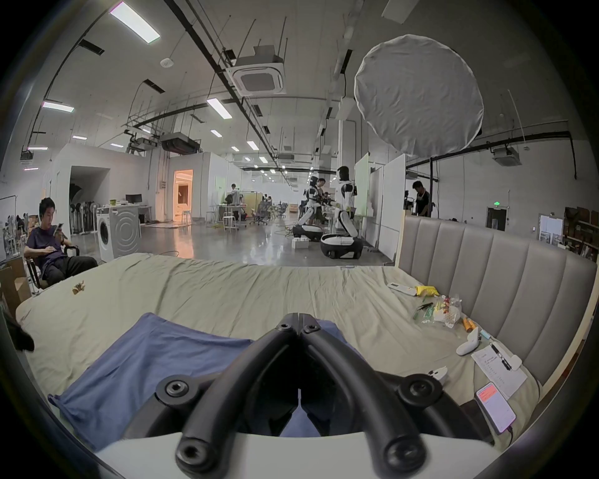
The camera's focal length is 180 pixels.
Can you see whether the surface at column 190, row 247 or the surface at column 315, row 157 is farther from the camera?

the surface at column 315, row 157

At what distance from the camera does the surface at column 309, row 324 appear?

approx. 0.09 metres

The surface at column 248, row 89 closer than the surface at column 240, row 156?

yep

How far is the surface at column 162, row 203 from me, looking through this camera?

approx. 5.87 metres

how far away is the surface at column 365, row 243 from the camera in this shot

approx. 3.95 metres

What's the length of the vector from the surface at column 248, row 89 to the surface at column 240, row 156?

approx. 4.75 metres

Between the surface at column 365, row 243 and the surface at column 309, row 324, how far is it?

approx. 4.14 metres

